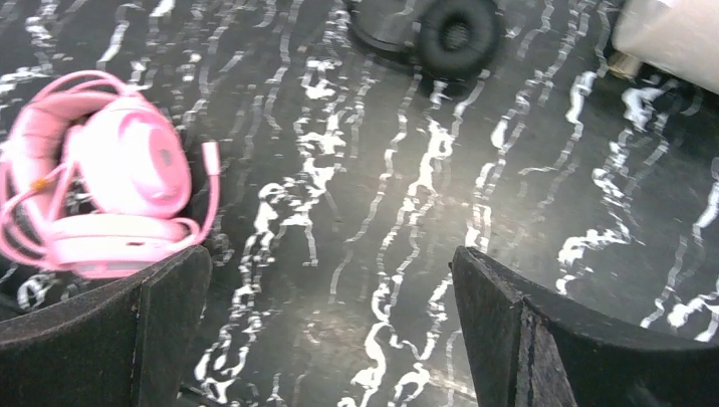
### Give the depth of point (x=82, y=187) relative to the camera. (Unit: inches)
17.4 in

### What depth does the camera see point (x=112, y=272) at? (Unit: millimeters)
349 mm

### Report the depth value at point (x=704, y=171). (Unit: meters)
0.400 m

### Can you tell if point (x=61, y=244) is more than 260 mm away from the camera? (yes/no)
Yes

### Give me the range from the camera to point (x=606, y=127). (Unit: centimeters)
41.0 cm

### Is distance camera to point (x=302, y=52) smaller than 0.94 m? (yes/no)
Yes

